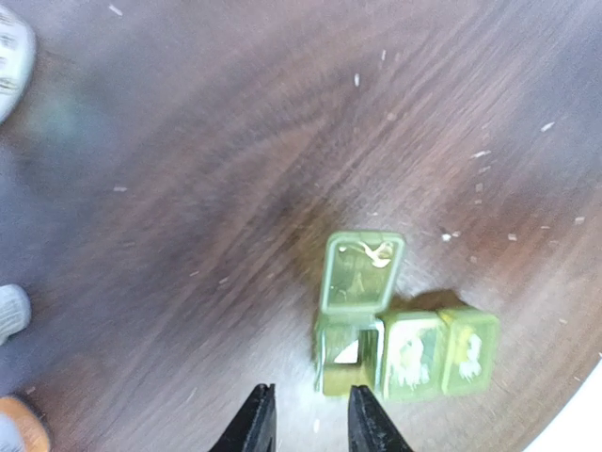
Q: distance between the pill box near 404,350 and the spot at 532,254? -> I'd say 0.101 m.
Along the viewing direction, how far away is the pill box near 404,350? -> It's 0.128 m away.
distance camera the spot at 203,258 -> Looks like 0.144 m.
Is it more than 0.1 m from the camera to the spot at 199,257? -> Yes.
